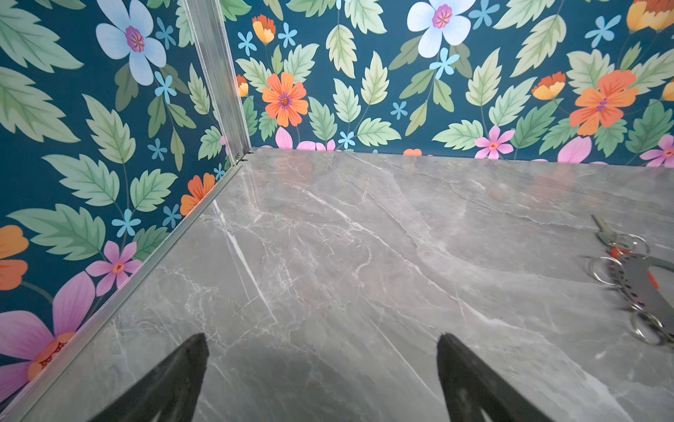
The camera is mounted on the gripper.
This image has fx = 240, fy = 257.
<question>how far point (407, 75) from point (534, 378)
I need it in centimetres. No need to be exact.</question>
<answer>They're about 38 cm apart.</answer>
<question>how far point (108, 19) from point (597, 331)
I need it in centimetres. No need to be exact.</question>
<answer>They're about 54 cm apart.</answer>
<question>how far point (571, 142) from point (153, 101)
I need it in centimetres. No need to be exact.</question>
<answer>They're about 64 cm apart.</answer>
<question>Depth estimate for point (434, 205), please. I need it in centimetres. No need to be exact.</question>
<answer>Somewhere near 30 cm.</answer>
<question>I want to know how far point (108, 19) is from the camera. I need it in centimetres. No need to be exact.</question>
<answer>About 26 cm.</answer>
